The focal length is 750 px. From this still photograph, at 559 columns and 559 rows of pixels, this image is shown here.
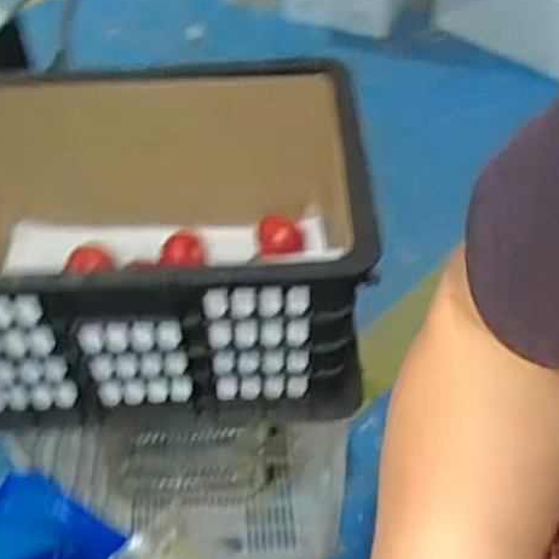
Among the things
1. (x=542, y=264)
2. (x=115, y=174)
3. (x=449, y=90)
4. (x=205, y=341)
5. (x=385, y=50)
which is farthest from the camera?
(x=385, y=50)

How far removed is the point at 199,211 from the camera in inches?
41.22

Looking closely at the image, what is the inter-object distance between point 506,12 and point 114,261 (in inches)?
62.02

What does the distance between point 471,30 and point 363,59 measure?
0.315 meters

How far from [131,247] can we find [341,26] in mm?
1532

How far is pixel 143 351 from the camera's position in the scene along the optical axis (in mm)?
760

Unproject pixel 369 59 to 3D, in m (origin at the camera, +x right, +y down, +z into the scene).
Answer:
(0.270, -0.658, 2.296)

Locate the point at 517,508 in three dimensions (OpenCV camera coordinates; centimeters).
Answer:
(10.3, 9.9, 32.7)

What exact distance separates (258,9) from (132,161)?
142.0cm

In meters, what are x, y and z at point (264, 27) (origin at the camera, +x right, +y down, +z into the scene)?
(-0.046, -0.749, 2.268)

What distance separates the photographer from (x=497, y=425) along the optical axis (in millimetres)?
330

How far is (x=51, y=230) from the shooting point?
3.170ft

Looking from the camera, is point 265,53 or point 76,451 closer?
point 76,451

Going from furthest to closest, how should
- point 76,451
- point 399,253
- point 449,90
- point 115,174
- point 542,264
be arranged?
1. point 449,90
2. point 399,253
3. point 76,451
4. point 115,174
5. point 542,264

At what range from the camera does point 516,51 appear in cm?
214.0

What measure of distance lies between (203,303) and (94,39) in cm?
174.5

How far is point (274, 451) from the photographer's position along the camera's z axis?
4.669 feet

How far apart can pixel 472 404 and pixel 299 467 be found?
1114 millimetres

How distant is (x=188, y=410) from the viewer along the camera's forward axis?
850mm

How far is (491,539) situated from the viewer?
1.070 feet

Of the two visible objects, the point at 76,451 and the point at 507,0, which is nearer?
the point at 76,451

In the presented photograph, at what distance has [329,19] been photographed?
225.9 centimetres

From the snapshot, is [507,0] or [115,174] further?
[507,0]
